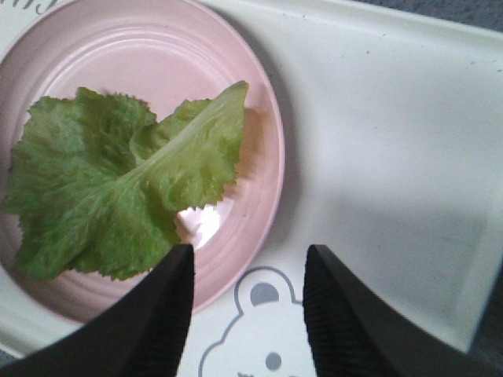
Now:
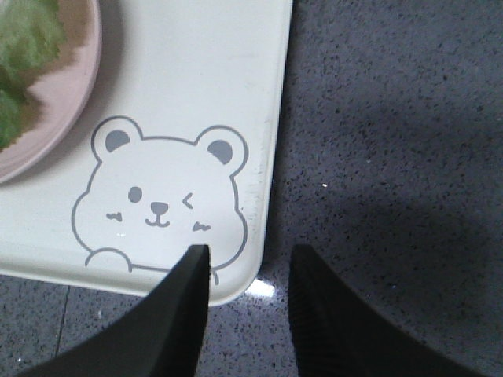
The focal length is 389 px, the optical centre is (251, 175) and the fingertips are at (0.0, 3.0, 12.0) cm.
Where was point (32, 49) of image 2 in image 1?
[197, 189]
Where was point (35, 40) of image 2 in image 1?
[202, 180]
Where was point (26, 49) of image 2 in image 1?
[189, 185]
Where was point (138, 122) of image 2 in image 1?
[292, 281]
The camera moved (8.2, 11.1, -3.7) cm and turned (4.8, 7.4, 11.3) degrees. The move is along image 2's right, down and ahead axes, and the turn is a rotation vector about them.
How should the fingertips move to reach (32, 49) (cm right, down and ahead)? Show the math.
Match in image 1: (197, 189)
Lens distortion: small
With the camera's turn undone = (197, 189) rotated by (-4.8, -7.4, -11.3) degrees = (151, 238)
Disparity in y = 238 - 49 = 189 px
Pixels from centre = 238 - 175 = 63 px
Depth = (focal length * move down - pixels from centre * move ahead) / disparity = (389 * 11.1 - 63 * (-3.7)) / 189 = (4317.9 - (-233.1)) / 189 = 4551 / 189 = 24.1 cm
Right of the camera ≈ -13.4 cm
Down from the camera ≈ -7.8 cm
From the fingertips = (right, down, depth) - fingertips = (-13.4, -7.8, 24.1) - (0.0, 3.0, 12.0) = (-13.4, -10.8, 12.1) cm
Between the fingers? no
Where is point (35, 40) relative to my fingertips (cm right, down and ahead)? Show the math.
Match in image 1: (202, 180)
Lens distortion: small
With the camera's turn undone = (202, 180) rotated by (-4.8, -7.4, -11.3) degrees = (155, 228)
Disparity in y = 228 - 40 = 188 px
Pixels from centre = 228 - 175 = 53 px
Depth = (focal length * move down - pixels from centre * move ahead) / disparity = (389 * 11.1 - 53 * (-3.7)) / 188 = (4317.9 - (-196.1)) / 188 = 4514 / 188 = 24.0 cm
Right of the camera ≈ -13.1 cm
Down from the camera ≈ -8.2 cm
From the fingertips = (right, down, depth) - fingertips = (-13.1, -8.2, 24.0) - (0.0, 3.0, 12.0) = (-13.1, -11.2, 12.0) cm
Between the fingers? no
